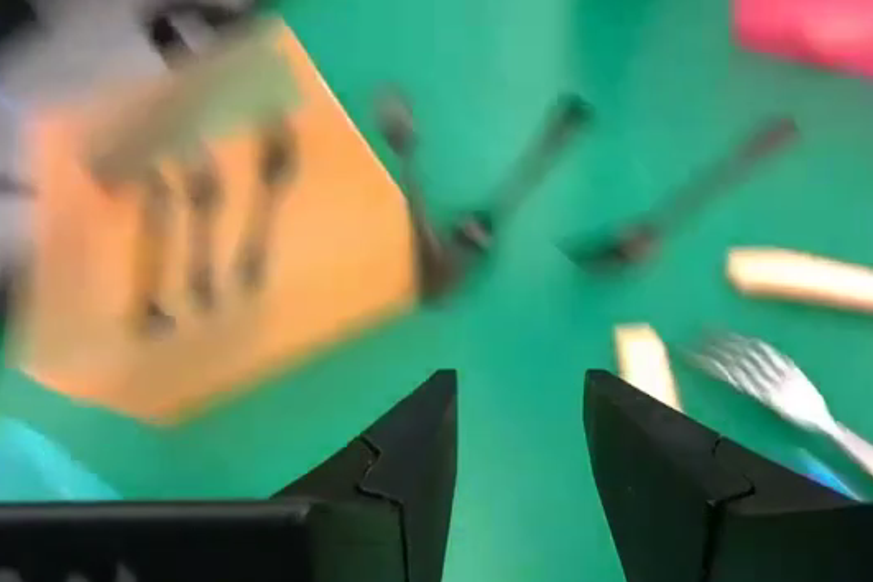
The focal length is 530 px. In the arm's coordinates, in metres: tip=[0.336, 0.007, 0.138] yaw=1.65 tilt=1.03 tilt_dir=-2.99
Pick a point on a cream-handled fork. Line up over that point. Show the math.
Cream-handled fork: pixel (737, 359)
Going straight down, the gripper lands at: (538, 558)
Gap right in the image ≈ 0.101 m
Gap up in the image ≈ 0.082 m
Image right, in the arm's axes = (cos(yaw), sin(yaw)) = (cos(1.65), sin(1.65)) = (-0.079, 0.997)
Image up, in the arm's axes = (-sin(yaw), cos(yaw)) = (-0.997, -0.079)
Move = gap right · image right + gap up · image up = 0.101 · (-0.079, 0.997) + 0.082 · (-0.997, -0.079) = (-0.090, 0.094) m
Target = tip + move = (0.336, 0.007) + (-0.090, 0.094) = (0.246, 0.101) m
Length of the move = √((-0.090)² + 0.094²) = 0.130 m
Lined up to begin with (within 0.02 m)? 0.130 ≥ 0.02, so no
